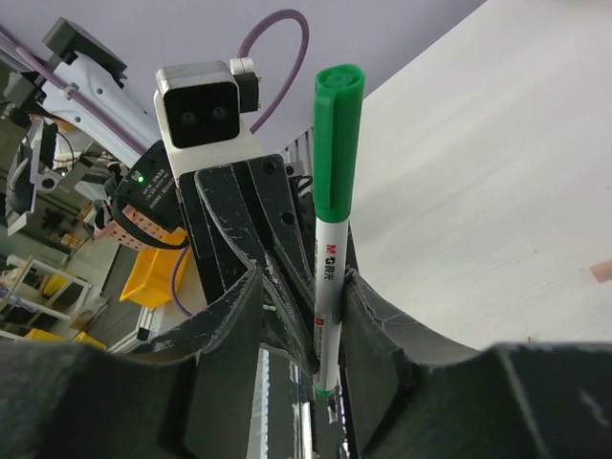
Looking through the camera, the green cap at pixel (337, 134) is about 9 centimetres away.
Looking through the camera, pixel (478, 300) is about 36 centimetres away.
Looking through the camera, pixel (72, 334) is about 384 centimetres away.
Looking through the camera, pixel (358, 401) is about 10 centimetres away.
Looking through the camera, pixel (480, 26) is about 59 centimetres away.
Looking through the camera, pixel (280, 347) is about 18 centimetres away.
